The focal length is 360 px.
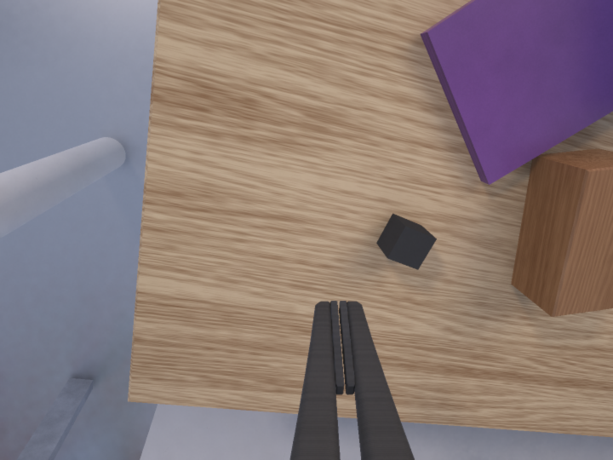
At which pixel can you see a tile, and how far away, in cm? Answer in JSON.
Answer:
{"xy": [523, 75], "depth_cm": 20.3}

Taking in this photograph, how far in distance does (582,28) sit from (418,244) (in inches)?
5.80

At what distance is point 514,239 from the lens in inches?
10.05

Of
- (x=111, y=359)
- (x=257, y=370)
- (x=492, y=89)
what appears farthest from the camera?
(x=111, y=359)

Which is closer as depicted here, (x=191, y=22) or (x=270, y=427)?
(x=191, y=22)

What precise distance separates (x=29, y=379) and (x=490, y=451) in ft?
4.849

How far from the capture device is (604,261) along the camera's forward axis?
0.712 feet

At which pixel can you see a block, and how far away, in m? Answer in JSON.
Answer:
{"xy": [568, 233], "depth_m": 0.210}

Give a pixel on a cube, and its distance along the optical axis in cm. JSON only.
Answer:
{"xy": [405, 242], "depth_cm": 21.9}

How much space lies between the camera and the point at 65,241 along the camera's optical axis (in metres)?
1.109

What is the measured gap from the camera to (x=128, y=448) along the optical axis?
146.4 centimetres

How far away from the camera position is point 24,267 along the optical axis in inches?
44.32

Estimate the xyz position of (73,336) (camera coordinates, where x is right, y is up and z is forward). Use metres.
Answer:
(-0.803, -0.365, 1.238)

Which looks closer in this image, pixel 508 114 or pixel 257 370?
pixel 508 114

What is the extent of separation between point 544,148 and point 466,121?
0.185 ft

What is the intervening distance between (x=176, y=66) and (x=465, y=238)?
21.1 centimetres

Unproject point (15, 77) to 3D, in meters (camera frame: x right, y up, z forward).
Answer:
(-0.754, 0.394, 0.931)

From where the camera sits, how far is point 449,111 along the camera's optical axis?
0.215m

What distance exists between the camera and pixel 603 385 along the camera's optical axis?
0.326 m

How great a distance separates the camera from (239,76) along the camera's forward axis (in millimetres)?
195
